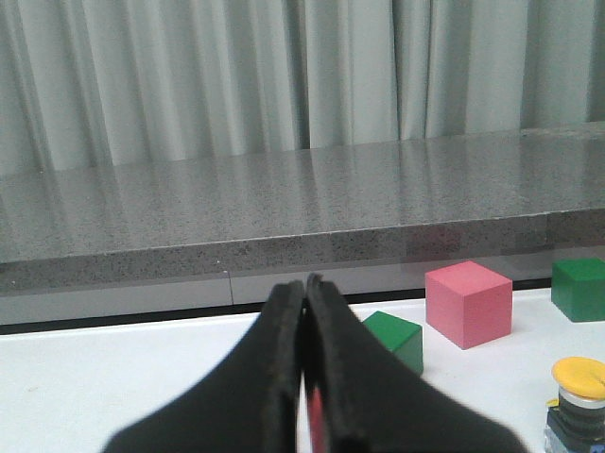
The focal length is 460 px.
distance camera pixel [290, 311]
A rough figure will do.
10 centimeters.
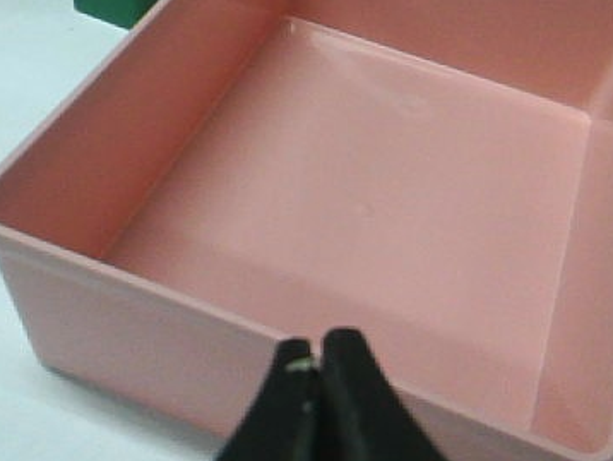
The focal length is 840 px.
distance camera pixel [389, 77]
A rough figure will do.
54 centimeters.
